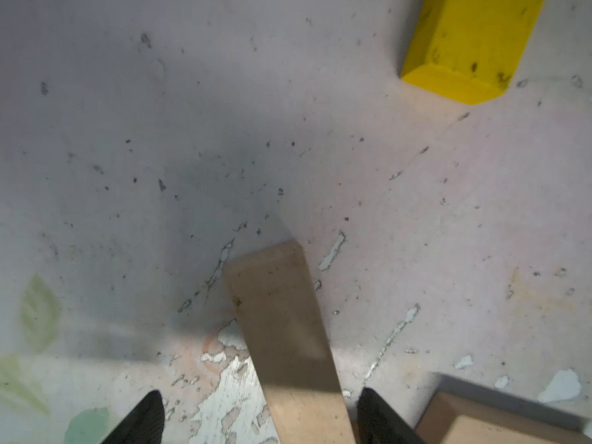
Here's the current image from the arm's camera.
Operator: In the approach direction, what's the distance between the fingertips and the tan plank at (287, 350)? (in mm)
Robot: 7
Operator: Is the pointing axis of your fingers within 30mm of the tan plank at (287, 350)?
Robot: yep
